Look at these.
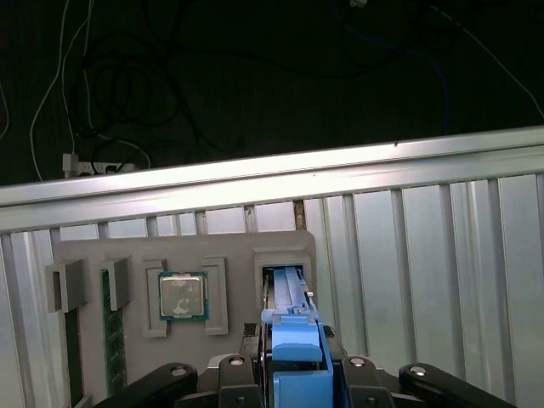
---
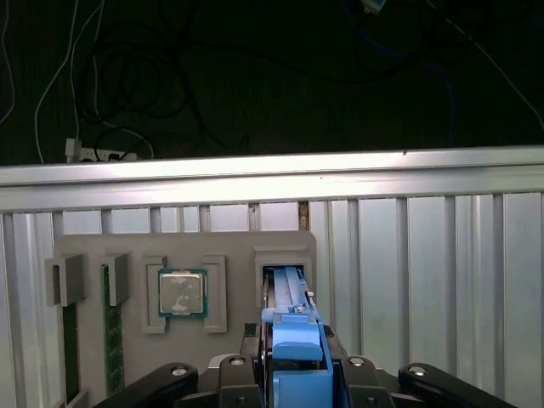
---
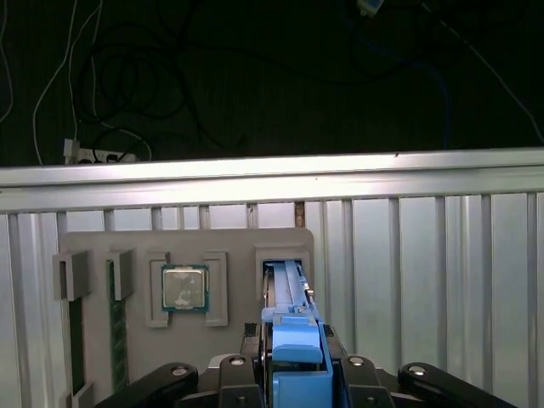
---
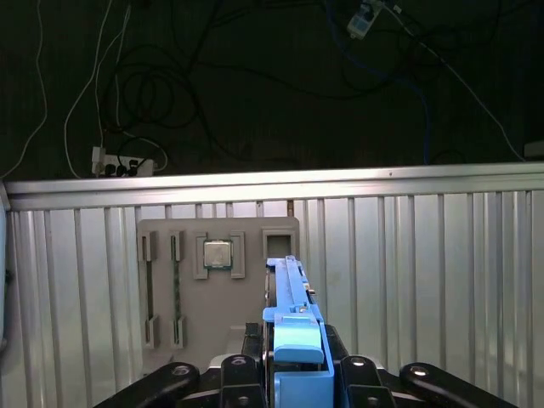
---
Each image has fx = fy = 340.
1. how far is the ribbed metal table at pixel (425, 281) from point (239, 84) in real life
40.3 inches
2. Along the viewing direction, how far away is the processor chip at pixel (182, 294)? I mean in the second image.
9.9 inches
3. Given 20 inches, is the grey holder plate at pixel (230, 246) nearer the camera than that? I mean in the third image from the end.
yes
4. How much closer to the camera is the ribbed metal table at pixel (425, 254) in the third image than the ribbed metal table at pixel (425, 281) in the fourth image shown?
6.3 inches
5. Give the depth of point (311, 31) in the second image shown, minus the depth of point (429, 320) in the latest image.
24.7 inches
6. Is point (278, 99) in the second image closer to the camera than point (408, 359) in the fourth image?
no
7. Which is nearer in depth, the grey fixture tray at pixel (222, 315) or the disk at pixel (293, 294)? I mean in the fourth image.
the disk
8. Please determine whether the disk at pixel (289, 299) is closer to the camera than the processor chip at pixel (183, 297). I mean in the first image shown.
yes
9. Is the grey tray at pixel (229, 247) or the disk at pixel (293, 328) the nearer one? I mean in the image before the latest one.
the disk
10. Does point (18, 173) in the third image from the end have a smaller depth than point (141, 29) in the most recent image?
yes
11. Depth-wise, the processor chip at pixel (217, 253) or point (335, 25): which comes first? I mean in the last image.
the processor chip at pixel (217, 253)
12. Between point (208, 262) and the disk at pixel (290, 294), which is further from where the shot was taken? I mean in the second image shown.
point (208, 262)
